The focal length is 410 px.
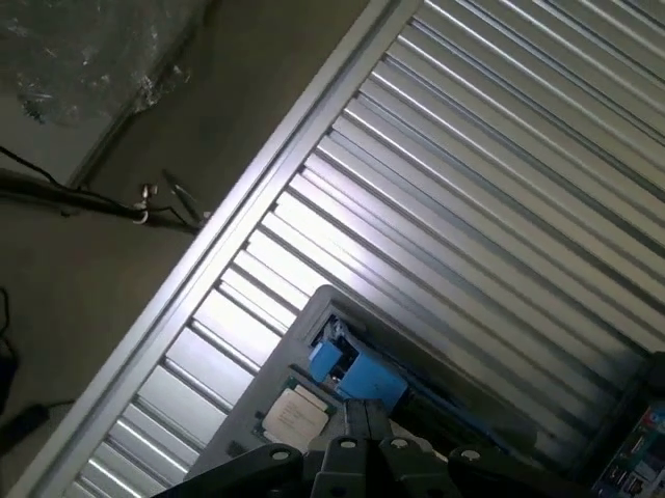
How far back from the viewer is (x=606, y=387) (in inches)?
13.12

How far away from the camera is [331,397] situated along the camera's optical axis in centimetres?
31.7

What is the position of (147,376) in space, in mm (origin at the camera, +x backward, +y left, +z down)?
(-340, 154, 102)

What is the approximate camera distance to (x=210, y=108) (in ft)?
3.903

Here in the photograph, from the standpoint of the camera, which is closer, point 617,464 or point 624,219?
point 617,464

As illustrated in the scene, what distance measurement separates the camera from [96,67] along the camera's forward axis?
1025 millimetres

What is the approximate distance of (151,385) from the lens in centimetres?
33.9

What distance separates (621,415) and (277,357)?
274mm

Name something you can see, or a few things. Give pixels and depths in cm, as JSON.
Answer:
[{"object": "disk", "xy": [365, 378], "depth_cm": 17.7}]

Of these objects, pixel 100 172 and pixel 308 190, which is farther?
pixel 100 172

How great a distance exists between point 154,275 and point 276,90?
645mm

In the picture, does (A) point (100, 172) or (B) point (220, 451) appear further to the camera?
(A) point (100, 172)

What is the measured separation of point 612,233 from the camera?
13.28 inches

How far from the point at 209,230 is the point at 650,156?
377 millimetres

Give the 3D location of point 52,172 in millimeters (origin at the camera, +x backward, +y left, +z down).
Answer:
(-1099, 759, -221)

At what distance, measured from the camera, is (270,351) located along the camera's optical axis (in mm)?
338

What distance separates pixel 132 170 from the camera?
1.186 metres

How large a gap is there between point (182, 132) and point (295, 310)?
40.25 inches
